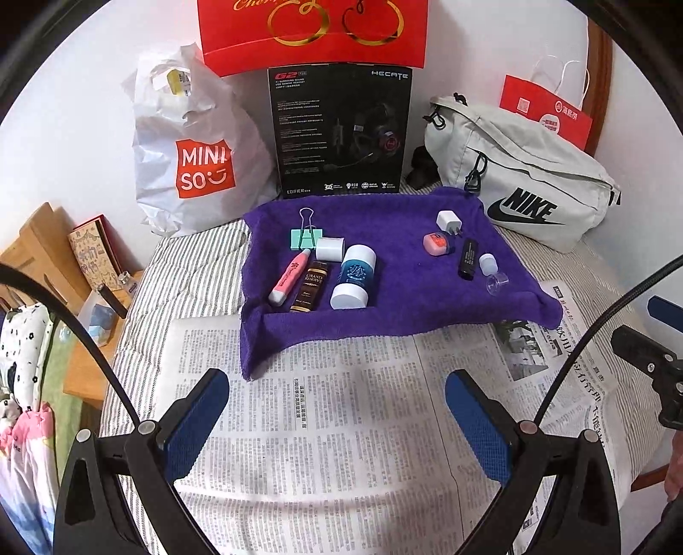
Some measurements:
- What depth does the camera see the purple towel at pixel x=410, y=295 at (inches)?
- 11.4 in, roughly.
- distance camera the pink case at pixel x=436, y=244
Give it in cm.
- It's roughly 31.7 cm from the lens.
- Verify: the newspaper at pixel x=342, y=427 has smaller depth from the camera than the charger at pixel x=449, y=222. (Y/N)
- Y.
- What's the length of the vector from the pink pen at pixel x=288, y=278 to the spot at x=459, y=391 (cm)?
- Around 23.0 cm, point to point.
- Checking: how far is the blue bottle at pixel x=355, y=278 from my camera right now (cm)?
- 25.9 cm or so.
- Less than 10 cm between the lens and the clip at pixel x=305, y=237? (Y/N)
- N.
